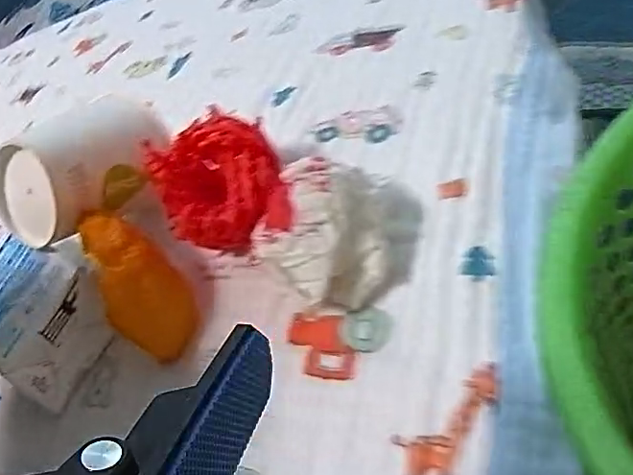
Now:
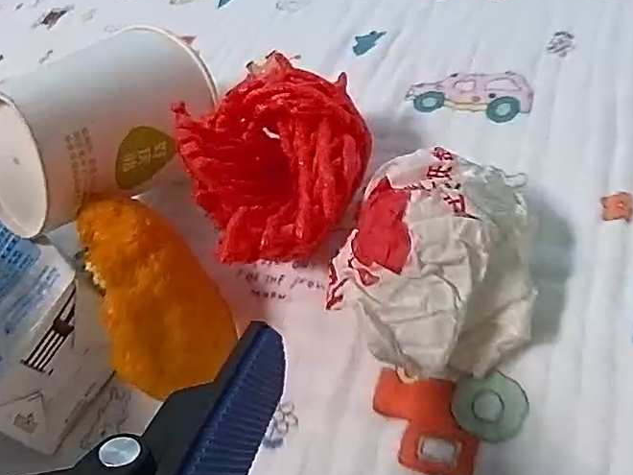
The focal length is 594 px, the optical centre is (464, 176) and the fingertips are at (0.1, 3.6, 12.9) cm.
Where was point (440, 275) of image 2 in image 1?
[315, 231]
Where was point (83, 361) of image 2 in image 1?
[83, 335]
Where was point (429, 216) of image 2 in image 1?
[305, 193]
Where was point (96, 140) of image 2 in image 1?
[88, 172]
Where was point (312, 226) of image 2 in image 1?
[238, 215]
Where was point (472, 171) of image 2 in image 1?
[339, 167]
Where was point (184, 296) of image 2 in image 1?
[156, 272]
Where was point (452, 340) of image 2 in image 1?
[328, 276]
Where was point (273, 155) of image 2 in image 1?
[213, 177]
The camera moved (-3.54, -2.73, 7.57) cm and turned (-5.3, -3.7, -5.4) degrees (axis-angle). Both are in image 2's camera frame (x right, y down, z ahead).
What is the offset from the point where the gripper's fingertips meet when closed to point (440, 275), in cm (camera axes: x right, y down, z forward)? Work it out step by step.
Match in image 1: (315, 231)
Lens distortion: small
With the camera's turn undone = (315, 231) rotated by (5.3, 3.7, 5.4) degrees = (354, 163)
Shift in y = 163 - 275 = -112 px
Pixels from centre = 163 - 176 = -13 px
Depth = (focal length * move down - pixels from centre * move ahead) / shift = (594 * (-2.73) - (-13) * 7.57) / (-112) = (-1621.62 - (-98.41)) / (-112) = -1523.21 / (-112) = 13.6 cm
Right of the camera = (x - centre x) * depth / focal length = (440 - 464) * 13.6 / 594 = -0.5 cm
Down from the camera = (y - centre y) * depth / focal length = (275 - 176) * 13.6 / 594 = 2.3 cm
Offset = (right, down, depth) - fingertips = (-0.5, 2.3, 13.6) - (0.1, 3.6, 12.9) = (-0.6, -1.3, 0.7) cm
Would the fingertips close on that exact spot? maybe
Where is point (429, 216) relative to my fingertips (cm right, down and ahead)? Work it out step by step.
Match in image 1: (305, 193)
Lens distortion: small
With the camera's turn undone = (305, 193) rotated by (5.3, 3.7, 5.4) degrees = (347, 125)
Shift in y = 125 - 216 = -91 px
Pixels from centre = 125 - 176 = -51 px
Depth = (focal length * move down - pixels from centre * move ahead) / shift = (594 * (-2.73) - (-51) * 7.57) / (-91) = (-1621.62 - (-386.07)) / (-91) = -1235.55 / (-91) = 13.6 cm
Right of the camera = (x - centre x) * depth / focal length = (429 - 464) * 13.6 / 594 = -0.8 cm
Down from the camera = (y - centre y) * depth / focal length = (216 - 176) * 13.6 / 594 = 0.9 cm
Offset = (right, down, depth) - fingertips = (-0.8, 0.9, 13.6) - (0.1, 3.6, 12.9) = (-0.9, -2.7, 0.7) cm
Would the fingertips close on that exact spot? no
